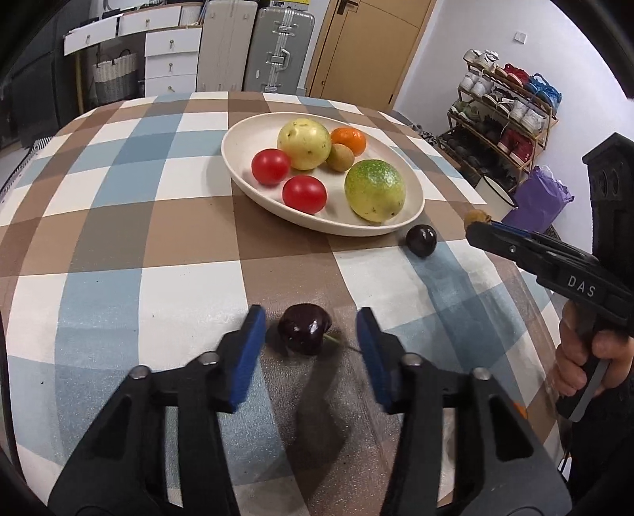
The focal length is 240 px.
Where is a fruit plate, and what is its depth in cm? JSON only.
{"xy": [256, 133], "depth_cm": 23.8}
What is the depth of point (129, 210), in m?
0.151
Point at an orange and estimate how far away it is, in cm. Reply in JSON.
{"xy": [351, 137], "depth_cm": 23.8}
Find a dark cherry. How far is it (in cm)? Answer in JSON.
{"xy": [302, 326], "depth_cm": 11.3}
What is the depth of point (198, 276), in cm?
13.6
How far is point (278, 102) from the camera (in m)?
0.357
